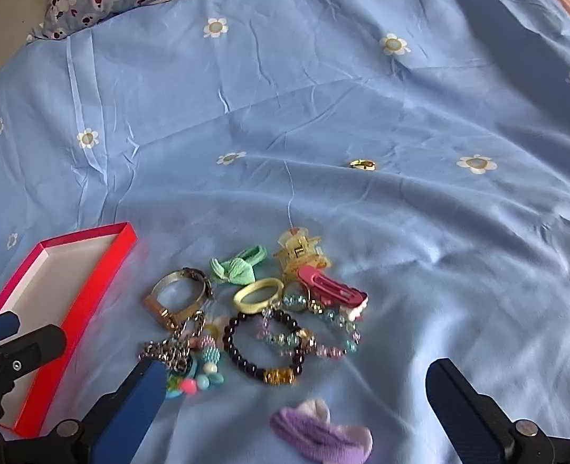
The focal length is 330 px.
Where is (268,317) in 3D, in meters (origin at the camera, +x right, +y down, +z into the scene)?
(-0.012, 0.060, 0.223)

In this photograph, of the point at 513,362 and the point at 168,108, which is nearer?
the point at 513,362

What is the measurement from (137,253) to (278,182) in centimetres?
18.8

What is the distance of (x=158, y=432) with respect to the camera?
15.8 centimetres

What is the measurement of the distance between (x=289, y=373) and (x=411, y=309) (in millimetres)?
85

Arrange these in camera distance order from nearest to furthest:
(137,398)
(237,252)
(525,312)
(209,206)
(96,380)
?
(137,398) < (525,312) < (96,380) < (237,252) < (209,206)

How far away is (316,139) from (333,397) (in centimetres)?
35.6

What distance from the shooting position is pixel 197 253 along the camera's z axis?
1.039 feet

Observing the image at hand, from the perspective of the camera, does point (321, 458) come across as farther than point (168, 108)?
No

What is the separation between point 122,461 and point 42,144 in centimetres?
72.9

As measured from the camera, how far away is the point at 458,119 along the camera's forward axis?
16.12 inches

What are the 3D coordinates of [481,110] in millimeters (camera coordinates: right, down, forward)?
(294, -194, 404)

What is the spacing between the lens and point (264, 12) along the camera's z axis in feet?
1.644

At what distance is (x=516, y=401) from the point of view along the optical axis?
0.118 m

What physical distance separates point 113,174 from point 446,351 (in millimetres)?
605

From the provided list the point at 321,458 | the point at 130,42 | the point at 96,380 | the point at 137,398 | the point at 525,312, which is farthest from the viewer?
the point at 130,42

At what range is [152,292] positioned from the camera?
0.897ft

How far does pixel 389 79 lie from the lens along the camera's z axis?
0.465 metres

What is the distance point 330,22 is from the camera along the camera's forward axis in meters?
0.483

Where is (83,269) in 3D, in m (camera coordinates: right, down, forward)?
(-0.262, 0.042, 0.362)

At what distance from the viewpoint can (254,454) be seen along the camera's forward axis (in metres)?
0.136

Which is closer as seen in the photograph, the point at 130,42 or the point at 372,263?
the point at 372,263

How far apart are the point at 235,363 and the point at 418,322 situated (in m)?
0.120
